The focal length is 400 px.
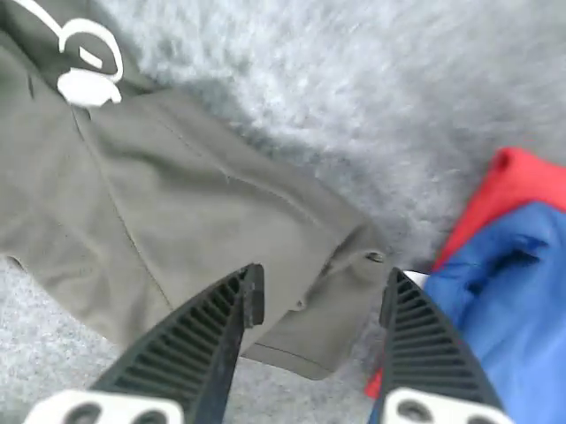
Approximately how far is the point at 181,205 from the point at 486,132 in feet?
0.52

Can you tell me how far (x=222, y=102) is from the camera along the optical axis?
195mm

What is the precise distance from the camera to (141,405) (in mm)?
72

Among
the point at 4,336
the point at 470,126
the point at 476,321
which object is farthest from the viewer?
the point at 4,336

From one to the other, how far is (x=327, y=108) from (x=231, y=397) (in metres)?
0.18

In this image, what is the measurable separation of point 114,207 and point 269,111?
0.09 meters

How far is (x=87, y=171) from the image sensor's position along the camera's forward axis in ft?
0.65

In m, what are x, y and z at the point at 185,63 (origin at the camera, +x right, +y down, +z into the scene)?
(-0.050, -0.070, 0.188)

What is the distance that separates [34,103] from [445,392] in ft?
0.68

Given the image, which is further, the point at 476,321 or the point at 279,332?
the point at 279,332

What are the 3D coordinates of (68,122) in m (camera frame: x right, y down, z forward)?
(-0.108, -0.044, 0.193)

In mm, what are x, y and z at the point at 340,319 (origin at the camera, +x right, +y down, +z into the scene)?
(29, 63, 236)

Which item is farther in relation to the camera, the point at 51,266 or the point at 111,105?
the point at 51,266

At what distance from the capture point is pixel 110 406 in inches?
2.77

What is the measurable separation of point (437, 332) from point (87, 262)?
0.621 feet

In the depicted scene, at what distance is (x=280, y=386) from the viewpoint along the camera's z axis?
25.0 cm

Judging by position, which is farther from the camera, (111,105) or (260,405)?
(260,405)

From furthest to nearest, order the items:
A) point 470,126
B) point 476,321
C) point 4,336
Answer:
1. point 4,336
2. point 470,126
3. point 476,321

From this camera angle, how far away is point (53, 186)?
202mm

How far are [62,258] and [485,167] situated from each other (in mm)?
230

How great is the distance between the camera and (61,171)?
20.0cm

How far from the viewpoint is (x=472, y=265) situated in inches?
7.27

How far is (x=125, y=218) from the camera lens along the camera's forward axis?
199mm
